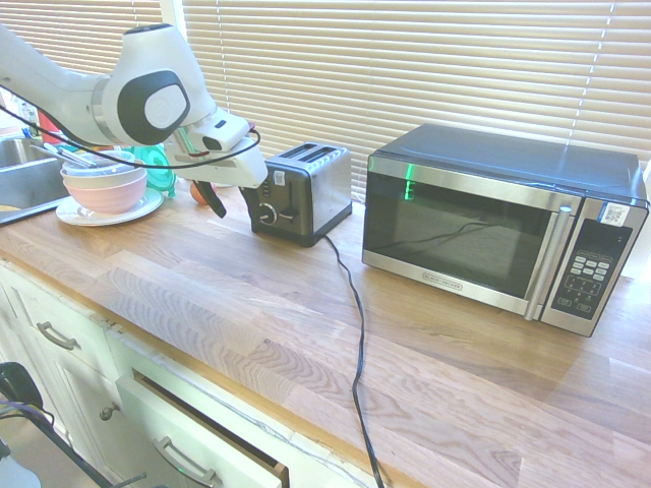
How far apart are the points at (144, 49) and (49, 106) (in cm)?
14.6
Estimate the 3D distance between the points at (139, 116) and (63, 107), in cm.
12.0
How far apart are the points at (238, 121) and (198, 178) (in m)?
0.15
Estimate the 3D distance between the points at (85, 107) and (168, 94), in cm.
10.4
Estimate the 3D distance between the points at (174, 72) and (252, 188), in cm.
22.1
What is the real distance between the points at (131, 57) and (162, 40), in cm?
4.7
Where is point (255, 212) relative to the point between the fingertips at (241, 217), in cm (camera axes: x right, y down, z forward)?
3.5, -0.4, -4.5
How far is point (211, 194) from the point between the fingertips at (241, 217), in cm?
7.0
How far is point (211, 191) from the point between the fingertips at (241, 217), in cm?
7.3
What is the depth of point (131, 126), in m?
0.50
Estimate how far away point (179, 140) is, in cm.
61.4
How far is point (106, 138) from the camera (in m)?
0.53
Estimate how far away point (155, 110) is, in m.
0.51
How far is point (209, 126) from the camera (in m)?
0.60
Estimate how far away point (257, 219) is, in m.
0.74
